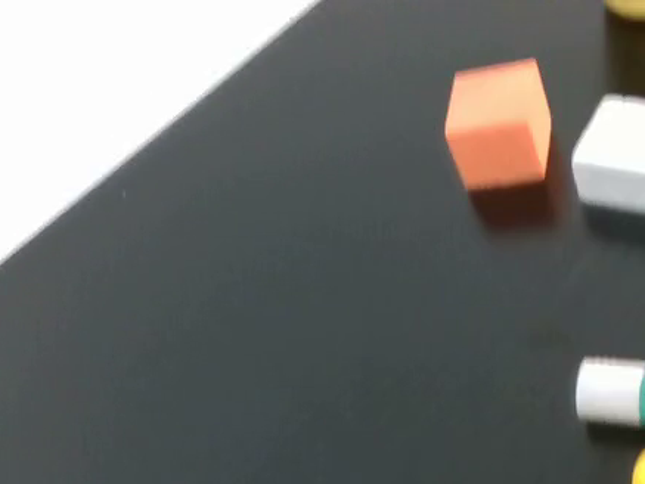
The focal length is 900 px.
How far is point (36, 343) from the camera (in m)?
0.483
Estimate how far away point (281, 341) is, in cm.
41.1
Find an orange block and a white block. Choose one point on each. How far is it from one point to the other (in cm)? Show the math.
Orange block: pixel (498, 126), depth ~ 38.4 cm
White block: pixel (632, 148), depth ~ 35.7 cm
Gap across the image ~ 5.0 cm
Depth gap = 38.4 - 35.7 = 2.7 cm
Distance = sqrt(gap across the image**2 + depth gap**2) = sqrt(5.0**2 + 2.7**2) = 5.7 cm
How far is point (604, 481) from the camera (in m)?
0.311
